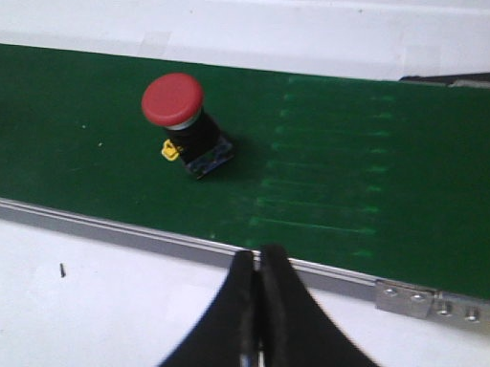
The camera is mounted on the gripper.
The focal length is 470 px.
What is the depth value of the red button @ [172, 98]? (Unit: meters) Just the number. 0.282
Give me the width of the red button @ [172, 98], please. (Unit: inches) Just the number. 1.5
